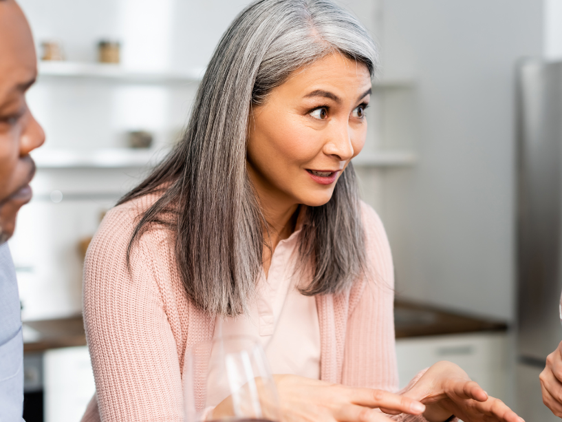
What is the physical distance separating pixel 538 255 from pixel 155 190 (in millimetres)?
1900

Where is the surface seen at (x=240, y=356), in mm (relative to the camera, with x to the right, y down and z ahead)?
(-37, 134, 695)

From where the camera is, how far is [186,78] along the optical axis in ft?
11.4

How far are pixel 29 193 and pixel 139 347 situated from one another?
0.42 metres

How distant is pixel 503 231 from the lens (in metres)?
3.17

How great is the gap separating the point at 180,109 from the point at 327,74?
244cm

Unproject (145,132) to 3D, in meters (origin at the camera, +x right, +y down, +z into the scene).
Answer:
(-0.61, -0.35, 3.43)

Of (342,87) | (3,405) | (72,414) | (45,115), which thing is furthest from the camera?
(45,115)

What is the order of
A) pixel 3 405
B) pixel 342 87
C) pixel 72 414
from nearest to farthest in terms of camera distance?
pixel 3 405 < pixel 342 87 < pixel 72 414

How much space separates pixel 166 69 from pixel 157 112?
0.71ft

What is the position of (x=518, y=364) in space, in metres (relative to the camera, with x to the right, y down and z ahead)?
(0.95, 0.61, 2.95)

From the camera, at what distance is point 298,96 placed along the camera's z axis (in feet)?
4.08

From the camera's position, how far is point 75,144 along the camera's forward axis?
136 inches

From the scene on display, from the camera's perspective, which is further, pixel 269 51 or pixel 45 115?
pixel 45 115

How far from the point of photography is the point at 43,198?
343 centimetres

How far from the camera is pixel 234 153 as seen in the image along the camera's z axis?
50.2 inches

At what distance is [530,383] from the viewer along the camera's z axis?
2.87 m

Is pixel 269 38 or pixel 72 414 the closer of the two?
pixel 269 38

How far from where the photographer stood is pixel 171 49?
363 centimetres

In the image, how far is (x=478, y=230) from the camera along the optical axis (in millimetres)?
3317

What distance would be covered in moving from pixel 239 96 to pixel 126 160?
2.17 metres

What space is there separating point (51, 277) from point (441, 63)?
80.8 inches
